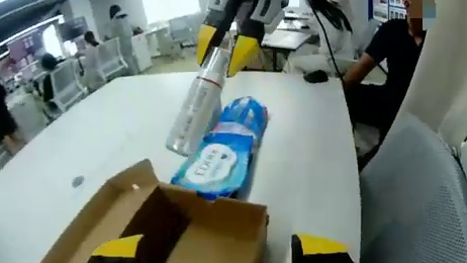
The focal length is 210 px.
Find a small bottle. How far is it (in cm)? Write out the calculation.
Location: (197, 118)
Edge pixels: (180, 154), (228, 51)
Size in the image = sqrt((228 - 180)^2 + (154 - 51)^2) = 114 px
Physical size ≈ 12.2 cm
Depth = focal length * physical size / size in the image = 210 * 12.2 / 114 = 22.5 cm
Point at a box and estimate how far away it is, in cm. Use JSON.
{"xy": [206, 243], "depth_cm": 29.3}
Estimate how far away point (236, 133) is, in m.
0.439
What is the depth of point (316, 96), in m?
0.606
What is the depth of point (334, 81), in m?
0.685
